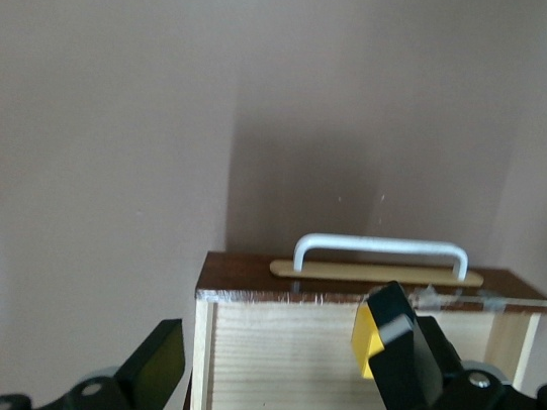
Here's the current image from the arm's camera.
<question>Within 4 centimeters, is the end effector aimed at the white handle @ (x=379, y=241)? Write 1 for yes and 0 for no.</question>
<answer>0</answer>
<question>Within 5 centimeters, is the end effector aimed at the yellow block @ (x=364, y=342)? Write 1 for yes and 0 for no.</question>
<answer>0</answer>
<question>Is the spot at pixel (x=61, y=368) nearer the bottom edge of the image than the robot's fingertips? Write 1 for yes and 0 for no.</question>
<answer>1.</answer>
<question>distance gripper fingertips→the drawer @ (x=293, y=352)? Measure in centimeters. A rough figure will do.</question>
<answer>The gap is 26 centimeters.</answer>
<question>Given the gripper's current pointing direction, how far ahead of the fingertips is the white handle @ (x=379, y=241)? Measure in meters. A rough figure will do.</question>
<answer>0.19 meters.</answer>
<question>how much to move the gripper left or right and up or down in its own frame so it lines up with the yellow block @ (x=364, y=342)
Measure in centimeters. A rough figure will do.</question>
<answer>Go 4 centimeters right and 9 centimeters down.</answer>
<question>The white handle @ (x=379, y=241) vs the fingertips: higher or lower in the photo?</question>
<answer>In the photo, the white handle @ (x=379, y=241) appears higher than the fingertips.</answer>
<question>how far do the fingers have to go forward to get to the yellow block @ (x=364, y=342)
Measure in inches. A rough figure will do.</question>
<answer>That'd be 6 inches.</answer>
